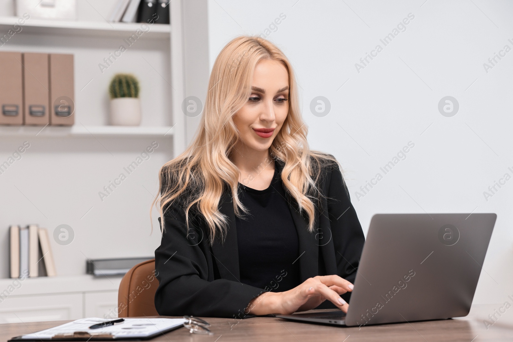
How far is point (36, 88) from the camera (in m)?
2.426
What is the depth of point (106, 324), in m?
0.909
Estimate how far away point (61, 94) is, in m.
2.467
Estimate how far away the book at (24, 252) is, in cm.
246.7
